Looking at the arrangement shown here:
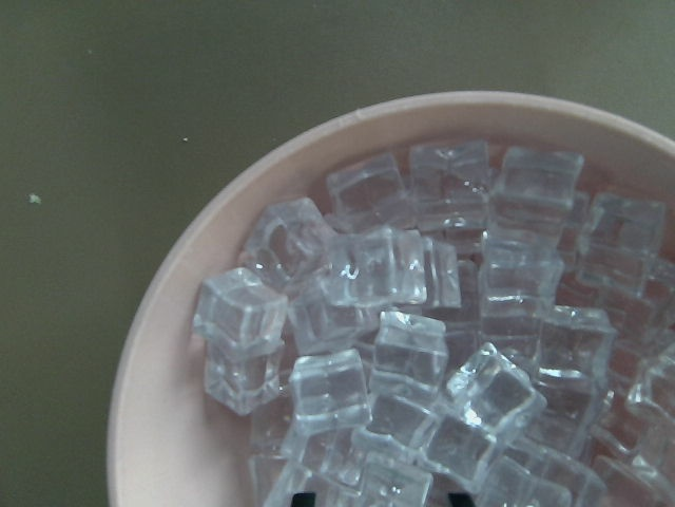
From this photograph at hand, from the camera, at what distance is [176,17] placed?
24.1 centimetres

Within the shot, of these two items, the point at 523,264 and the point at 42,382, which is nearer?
the point at 523,264

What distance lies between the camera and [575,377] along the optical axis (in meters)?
0.166

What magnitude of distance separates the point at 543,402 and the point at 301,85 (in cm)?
17.3

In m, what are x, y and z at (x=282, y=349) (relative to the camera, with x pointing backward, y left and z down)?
(-0.171, 0.020, 0.034)

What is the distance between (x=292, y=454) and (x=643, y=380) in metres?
0.121

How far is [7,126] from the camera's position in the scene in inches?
9.80

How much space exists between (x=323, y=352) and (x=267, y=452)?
0.049 metres

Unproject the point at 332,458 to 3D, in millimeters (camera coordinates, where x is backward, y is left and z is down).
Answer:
(-166, 2, 70)

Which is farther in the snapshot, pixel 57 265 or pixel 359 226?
pixel 57 265

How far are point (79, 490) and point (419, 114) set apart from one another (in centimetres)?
24.3

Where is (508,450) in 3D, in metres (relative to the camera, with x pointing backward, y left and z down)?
(-0.167, -0.058, 0.068)

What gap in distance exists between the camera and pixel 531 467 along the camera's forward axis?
169mm

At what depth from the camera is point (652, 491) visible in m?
0.160

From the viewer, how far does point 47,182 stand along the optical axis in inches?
9.70

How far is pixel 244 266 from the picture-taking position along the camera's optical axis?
0.540ft

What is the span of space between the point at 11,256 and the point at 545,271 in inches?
9.86

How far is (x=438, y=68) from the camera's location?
9.02 inches

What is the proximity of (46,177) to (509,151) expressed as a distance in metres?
0.223

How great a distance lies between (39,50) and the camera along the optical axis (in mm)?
248

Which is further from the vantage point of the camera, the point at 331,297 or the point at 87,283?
the point at 87,283
